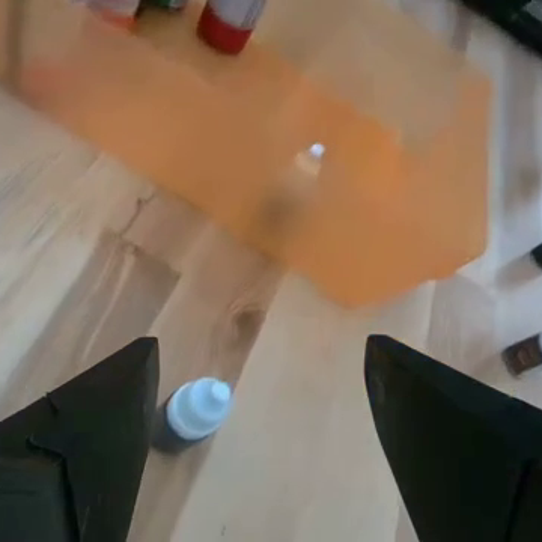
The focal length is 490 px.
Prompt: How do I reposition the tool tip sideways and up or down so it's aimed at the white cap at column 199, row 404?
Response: Left 1.7 cm / down 3.4 cm.

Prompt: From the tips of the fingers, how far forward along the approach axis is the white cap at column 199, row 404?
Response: 3.2 cm.

